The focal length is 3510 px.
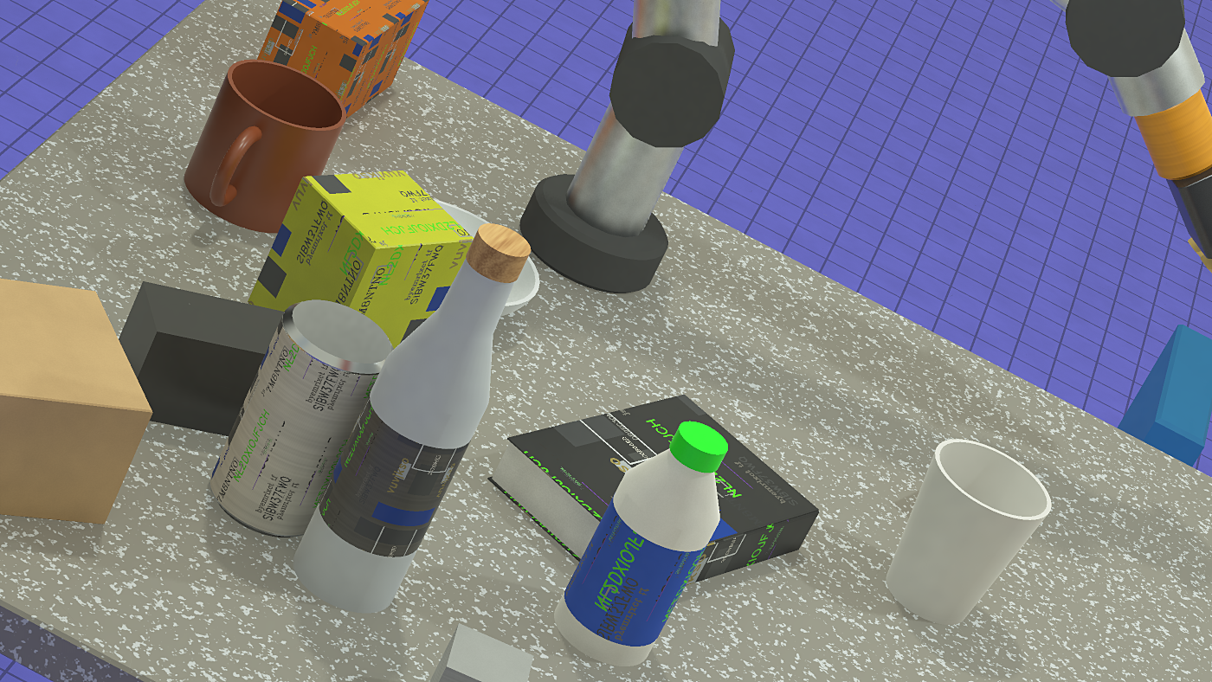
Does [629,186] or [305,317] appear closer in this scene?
[305,317]

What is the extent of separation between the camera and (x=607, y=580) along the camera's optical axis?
1.966m

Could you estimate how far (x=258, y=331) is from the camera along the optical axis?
79.20 inches

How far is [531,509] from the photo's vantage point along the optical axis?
208.6cm

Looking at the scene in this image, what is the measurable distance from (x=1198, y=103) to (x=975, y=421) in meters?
0.290

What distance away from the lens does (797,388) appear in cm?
236.9

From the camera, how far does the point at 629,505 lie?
1.950 meters

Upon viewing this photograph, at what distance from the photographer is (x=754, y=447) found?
7.460 feet

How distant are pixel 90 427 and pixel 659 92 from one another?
22.92 inches

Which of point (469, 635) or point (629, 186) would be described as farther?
point (629, 186)

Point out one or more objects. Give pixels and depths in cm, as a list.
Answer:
- mug (262, 143): 220.4 cm
- can (298, 416): 191.0 cm

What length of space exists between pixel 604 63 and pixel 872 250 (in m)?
0.417

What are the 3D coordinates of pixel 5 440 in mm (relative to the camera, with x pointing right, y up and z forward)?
(-313, -52, 1832)

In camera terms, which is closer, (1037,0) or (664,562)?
(664,562)

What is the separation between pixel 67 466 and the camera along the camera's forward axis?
185.9 centimetres

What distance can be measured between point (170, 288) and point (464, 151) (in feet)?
1.581

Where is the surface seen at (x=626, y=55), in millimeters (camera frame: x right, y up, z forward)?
(13, 186, 2292)

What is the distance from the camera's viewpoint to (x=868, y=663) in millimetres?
2107
